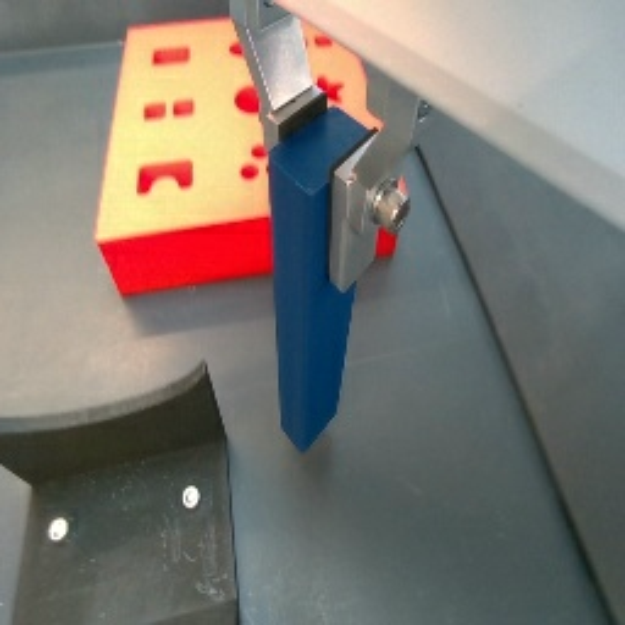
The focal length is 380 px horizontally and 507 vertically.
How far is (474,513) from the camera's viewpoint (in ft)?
0.78

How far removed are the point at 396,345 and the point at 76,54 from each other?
0.46 metres

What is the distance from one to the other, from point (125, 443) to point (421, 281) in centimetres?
23.7

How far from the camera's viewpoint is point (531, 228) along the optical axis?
28.6cm

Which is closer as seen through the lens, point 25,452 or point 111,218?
point 25,452

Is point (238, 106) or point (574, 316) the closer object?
point (574, 316)

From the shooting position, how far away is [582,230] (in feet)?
0.85

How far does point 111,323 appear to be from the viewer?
0.961 feet

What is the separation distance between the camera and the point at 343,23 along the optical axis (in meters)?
0.08

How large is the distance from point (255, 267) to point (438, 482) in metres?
0.18

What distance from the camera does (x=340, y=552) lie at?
227mm

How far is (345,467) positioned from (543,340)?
154mm

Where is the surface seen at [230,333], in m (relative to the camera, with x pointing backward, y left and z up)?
(-0.292, 0.057, -0.012)

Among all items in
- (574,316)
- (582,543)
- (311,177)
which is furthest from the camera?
(574,316)

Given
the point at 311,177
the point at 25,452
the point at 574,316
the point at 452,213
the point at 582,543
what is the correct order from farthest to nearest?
the point at 452,213
the point at 574,316
the point at 582,543
the point at 25,452
the point at 311,177

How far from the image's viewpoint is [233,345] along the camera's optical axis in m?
0.29

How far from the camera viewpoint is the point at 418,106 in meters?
0.09

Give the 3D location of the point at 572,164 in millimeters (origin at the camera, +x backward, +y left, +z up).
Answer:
(-62, -44, 18)

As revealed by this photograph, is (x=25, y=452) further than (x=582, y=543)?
No

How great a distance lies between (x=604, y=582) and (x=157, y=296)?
328 millimetres

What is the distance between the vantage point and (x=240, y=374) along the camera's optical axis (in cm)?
27.7

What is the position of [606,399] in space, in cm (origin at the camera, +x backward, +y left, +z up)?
(-23.1, -18.5, -4.0)

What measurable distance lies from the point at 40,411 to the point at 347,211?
253mm
